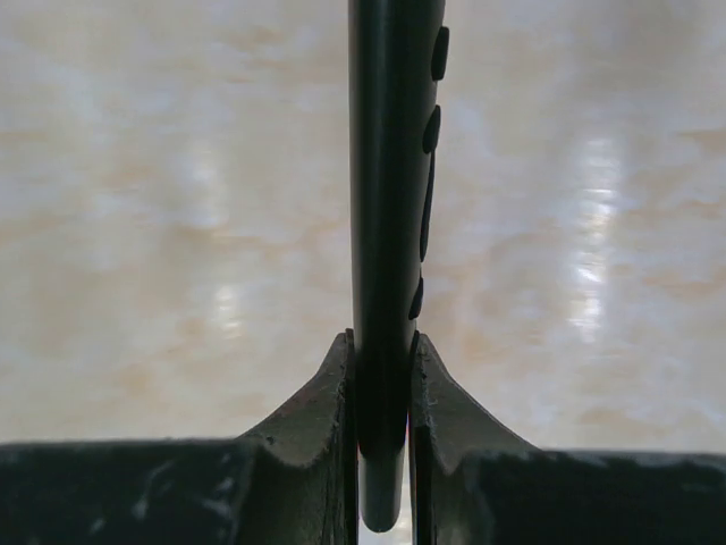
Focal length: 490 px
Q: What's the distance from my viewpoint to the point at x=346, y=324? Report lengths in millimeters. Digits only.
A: 235
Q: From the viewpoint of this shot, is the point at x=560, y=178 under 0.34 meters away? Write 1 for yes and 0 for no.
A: 1
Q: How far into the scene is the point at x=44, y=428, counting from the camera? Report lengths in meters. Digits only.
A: 0.295
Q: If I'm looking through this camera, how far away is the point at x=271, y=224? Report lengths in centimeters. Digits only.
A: 22.8
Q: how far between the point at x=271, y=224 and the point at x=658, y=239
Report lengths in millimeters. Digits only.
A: 168
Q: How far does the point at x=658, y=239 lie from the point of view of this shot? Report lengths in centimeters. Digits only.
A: 19.3
